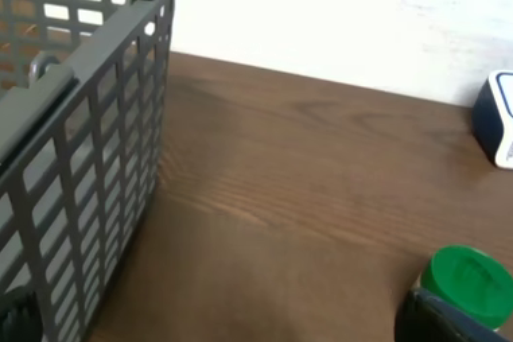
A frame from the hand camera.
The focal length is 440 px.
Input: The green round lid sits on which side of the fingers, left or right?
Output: right
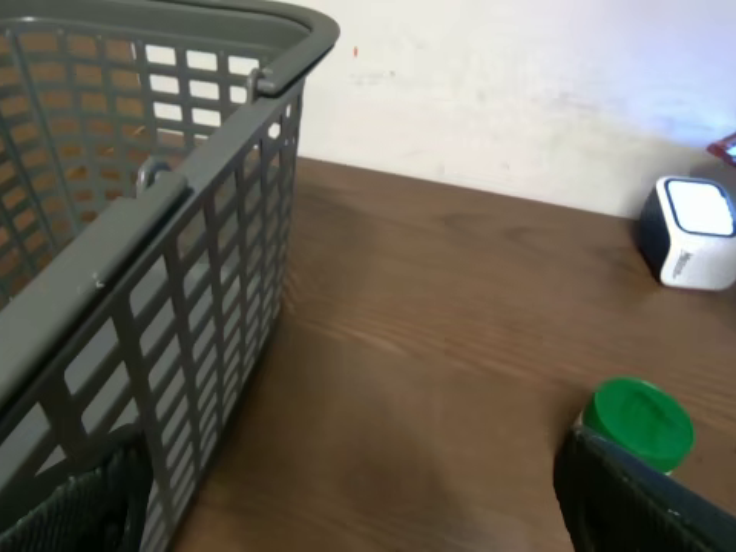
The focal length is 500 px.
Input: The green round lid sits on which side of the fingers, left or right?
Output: right
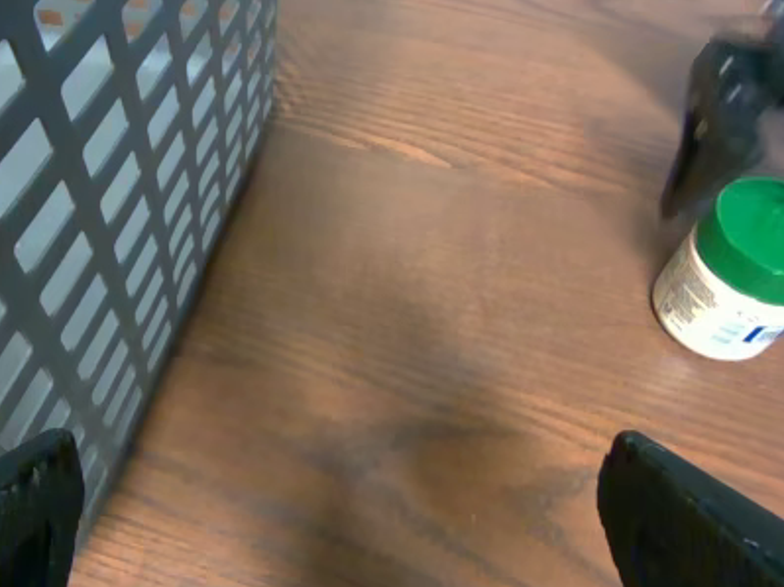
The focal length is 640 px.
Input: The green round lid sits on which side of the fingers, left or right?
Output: right
